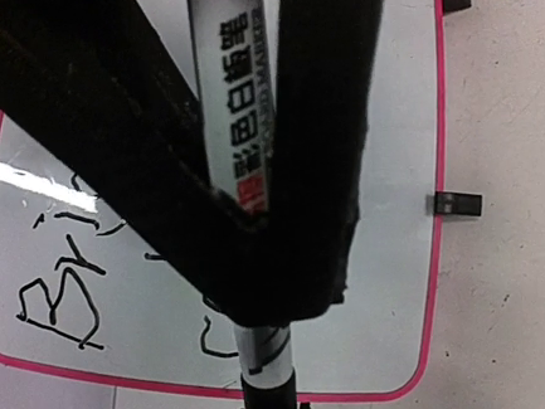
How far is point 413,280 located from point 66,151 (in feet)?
0.757

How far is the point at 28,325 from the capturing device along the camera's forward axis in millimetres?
210

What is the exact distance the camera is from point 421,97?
255 mm

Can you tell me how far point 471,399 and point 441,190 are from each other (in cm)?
13.6

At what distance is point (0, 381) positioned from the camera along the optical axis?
532 millimetres

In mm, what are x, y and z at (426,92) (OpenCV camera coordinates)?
(98, -72, 256)

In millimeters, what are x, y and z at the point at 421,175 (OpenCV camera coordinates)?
(91, -18, 251)

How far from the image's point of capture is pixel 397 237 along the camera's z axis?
24.5cm

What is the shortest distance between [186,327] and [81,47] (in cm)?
19.6

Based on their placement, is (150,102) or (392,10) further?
(392,10)

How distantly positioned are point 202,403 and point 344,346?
0.900 ft

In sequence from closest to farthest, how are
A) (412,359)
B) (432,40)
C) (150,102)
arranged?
(150,102) < (412,359) < (432,40)

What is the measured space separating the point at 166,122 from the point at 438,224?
22.0 cm

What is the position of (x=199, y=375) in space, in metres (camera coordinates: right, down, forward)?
(-0.040, 0.094, 0.221)

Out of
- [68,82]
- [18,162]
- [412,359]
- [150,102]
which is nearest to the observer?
[68,82]

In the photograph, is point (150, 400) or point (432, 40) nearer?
point (432, 40)

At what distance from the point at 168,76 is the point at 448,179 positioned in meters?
0.245

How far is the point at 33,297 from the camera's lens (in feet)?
0.694

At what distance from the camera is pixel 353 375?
0.234 meters

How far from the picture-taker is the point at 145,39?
0.069 m

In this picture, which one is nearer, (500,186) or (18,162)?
(18,162)

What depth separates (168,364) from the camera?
0.719 feet

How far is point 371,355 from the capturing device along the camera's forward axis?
0.237 metres
